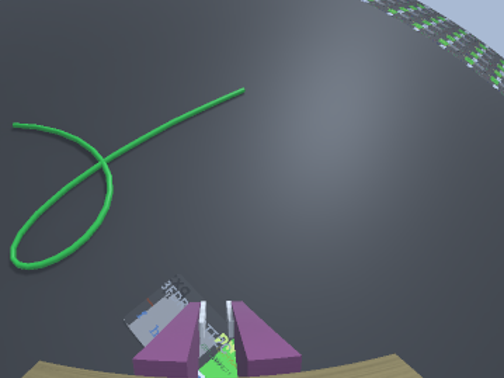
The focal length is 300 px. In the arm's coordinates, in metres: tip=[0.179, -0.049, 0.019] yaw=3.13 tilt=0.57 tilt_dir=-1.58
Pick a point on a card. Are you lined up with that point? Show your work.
Card: pixel (167, 307)
Going straight down, the gripper lands at: (216, 324)
Error right in the picture ≈ -0.033 m
Error up in the picture ≈ 0.012 m
Picture right, in the arm's axes = (cos(yaw), sin(yaw)) = (cos(3.13), sin(3.13)) = (-1.000, 0.012)
Picture up, in the arm's axes = (-sin(yaw), cos(yaw)) = (-0.012, -1.000)
Move = error right × picture right + error up × picture up = -0.033 × (-1.000, 0.012) + 0.012 × (-0.012, -1.000) = (0.033, -0.012) m
New position = tip + move = (0.179, -0.049) + (0.033, -0.012) = (0.212, -0.061) m
Length of the move = √(0.033² + (-0.012)²) = 0.035 m
Lined up (within 0.02 m)? 0.035 ≥ 0.02, so no
